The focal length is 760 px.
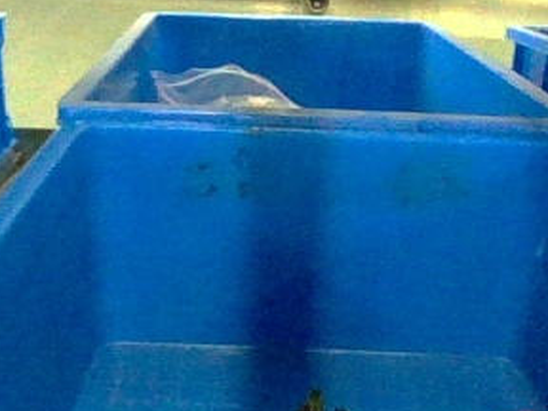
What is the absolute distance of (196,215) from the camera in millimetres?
488

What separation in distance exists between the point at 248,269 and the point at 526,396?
195 mm

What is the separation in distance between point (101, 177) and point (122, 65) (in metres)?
0.210

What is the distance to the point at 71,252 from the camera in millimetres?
430

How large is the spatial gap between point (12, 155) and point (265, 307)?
51.4 centimetres

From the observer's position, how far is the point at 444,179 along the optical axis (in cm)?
49.1

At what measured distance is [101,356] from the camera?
0.495 metres

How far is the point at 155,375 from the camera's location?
48.1 cm

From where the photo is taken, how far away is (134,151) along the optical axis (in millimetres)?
473

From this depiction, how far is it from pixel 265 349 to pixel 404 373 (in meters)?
0.093

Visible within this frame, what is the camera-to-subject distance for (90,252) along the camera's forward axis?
47.5 cm

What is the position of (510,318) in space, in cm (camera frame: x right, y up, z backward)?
(15.9, -7.7, -52.1)

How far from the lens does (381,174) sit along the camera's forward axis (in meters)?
0.489

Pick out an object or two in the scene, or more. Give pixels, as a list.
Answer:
- clear bag (219, 82)

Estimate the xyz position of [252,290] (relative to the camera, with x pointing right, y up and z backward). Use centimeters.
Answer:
(-1.5, -5.7, -50.6)
